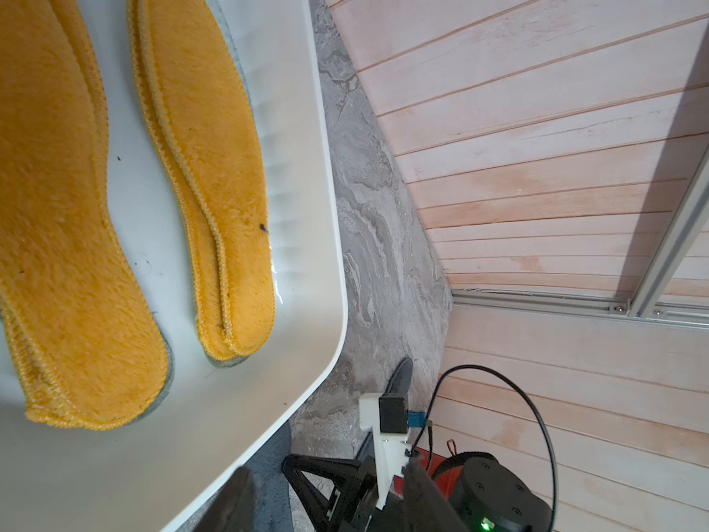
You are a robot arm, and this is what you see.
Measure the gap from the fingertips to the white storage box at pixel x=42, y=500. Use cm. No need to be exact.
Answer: Measured at the fingertips, my distance to the white storage box is 17 cm.
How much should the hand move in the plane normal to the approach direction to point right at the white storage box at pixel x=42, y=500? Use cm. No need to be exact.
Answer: Aligning the claw with the white storage box at pixel x=42, y=500 in the end effector's frame takes 14 cm to the left and 7 cm down.
